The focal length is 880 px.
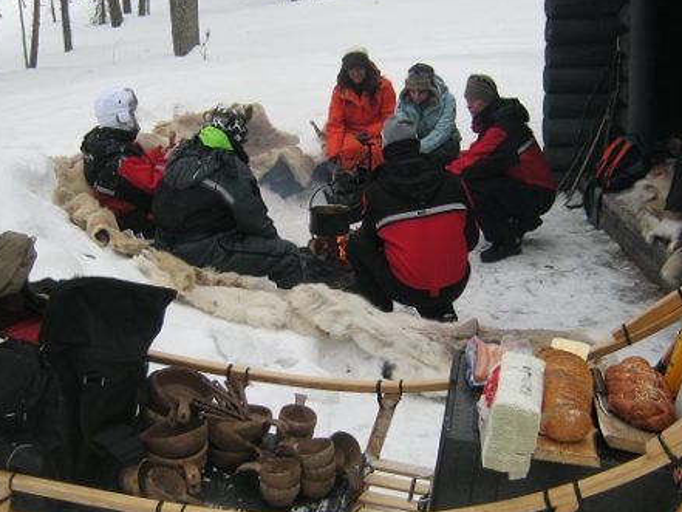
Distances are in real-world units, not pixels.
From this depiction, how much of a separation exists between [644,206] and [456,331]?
2498mm

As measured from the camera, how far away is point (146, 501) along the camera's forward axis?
234 cm

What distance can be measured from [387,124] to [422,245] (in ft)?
2.22

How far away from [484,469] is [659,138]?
19.1ft

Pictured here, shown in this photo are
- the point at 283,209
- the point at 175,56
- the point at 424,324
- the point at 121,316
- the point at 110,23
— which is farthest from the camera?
the point at 110,23

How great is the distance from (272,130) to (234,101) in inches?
41.5

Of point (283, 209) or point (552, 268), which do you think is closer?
point (552, 268)

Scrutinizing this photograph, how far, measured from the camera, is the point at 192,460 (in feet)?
8.71

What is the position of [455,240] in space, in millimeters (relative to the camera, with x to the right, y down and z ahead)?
(622, -84, 4823)

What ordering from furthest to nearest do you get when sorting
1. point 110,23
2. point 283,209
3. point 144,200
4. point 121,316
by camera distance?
1. point 110,23
2. point 283,209
3. point 144,200
4. point 121,316

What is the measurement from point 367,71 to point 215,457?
5.06 metres

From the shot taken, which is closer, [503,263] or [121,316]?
[121,316]

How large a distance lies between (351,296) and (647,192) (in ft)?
9.91

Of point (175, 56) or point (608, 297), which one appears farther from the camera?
point (175, 56)

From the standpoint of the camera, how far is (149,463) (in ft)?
8.67

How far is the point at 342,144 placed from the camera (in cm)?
741

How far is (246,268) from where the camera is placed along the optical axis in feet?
17.1

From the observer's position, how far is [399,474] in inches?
116

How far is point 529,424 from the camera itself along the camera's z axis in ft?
7.00

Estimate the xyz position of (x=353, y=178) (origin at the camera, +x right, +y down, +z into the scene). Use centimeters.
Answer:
(10, -61, 700)

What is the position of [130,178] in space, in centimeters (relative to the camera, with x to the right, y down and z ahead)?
(-135, -50, 565)

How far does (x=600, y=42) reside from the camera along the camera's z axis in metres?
7.67

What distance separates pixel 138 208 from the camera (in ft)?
18.9
